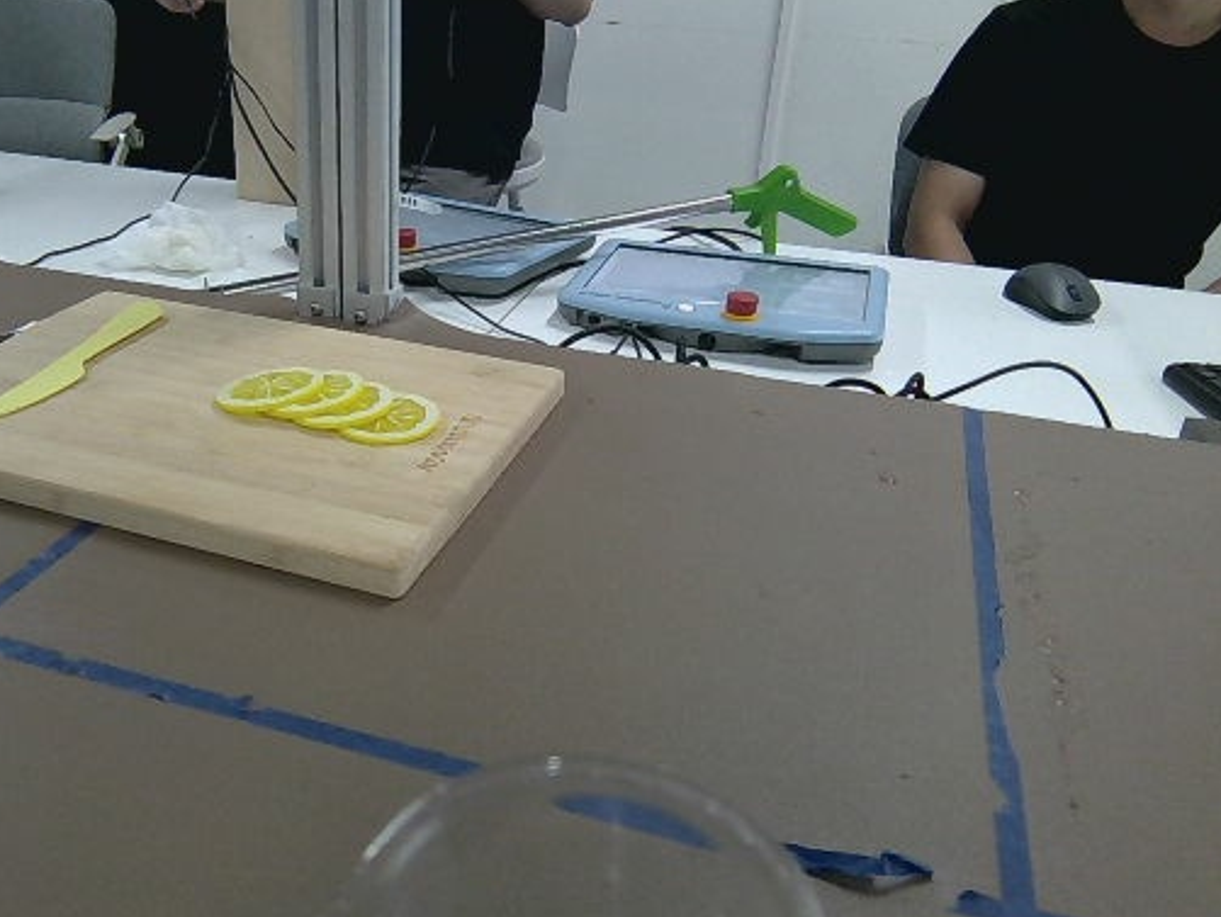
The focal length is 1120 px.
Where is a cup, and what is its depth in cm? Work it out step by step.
Position in the image: (555, 896)
Edges: (339, 896), (813, 896)
Size in the image = 813 - 339 = 474 px
Real size ≈ 14.3 cm
Distance = focal length * real size / size in the image = 1120 * 14.3 / 474 = 33.8 cm
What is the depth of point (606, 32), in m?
2.479
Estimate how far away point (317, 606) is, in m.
0.476
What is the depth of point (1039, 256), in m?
1.553
